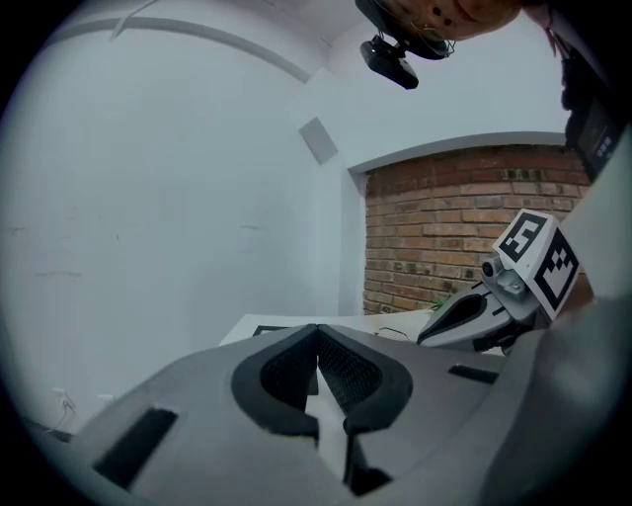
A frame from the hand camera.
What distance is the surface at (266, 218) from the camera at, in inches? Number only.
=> 23.3
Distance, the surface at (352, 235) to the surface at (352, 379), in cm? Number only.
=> 73.1
